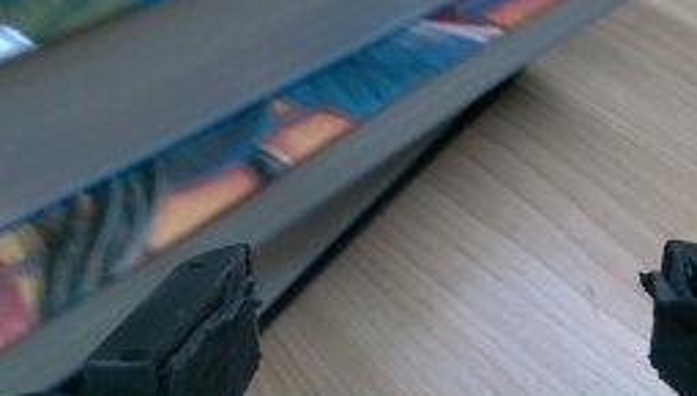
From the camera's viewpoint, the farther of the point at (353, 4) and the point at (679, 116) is the point at (679, 116).
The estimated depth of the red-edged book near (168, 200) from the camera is 0.122 m.
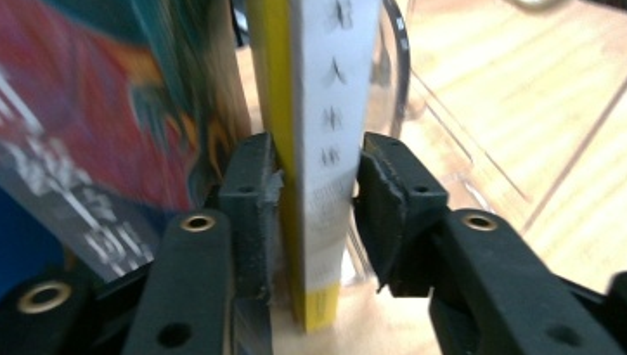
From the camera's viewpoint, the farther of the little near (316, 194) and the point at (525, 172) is the point at (525, 172).
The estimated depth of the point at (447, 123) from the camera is 0.253 m.
